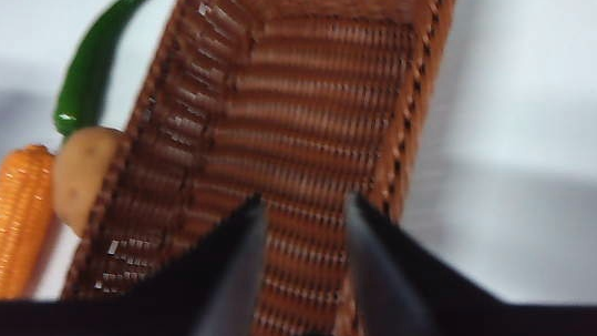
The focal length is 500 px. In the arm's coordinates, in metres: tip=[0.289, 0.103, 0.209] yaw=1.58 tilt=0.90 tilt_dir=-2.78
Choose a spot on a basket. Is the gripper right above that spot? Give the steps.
Basket: at (298, 123)
Where the gripper would land: (440, 300)
Error right in the image ~ -0.082 m
Error up in the image ~ 0.117 m
Image right, in the arm's axes = (cos(yaw), sin(yaw)) = (cos(1.58), sin(1.58)) = (-0.009, 1.000)
Image up, in the arm's axes = (-sin(yaw), cos(yaw)) = (-1.000, -0.009)
Move = error right * image right + error up * image up = -0.082 * (-0.009, 1.000) + 0.117 * (-1.000, -0.009) = (-0.116, -0.083) m
New position = tip + move = (0.289, 0.103) + (-0.116, -0.083) = (0.173, 0.020) m
Distance to move = sqrt((-0.116)**2 + (-0.083)**2) = 0.143 m
Lined up (within 0.02 m)? 0.143 >= 0.02, so no
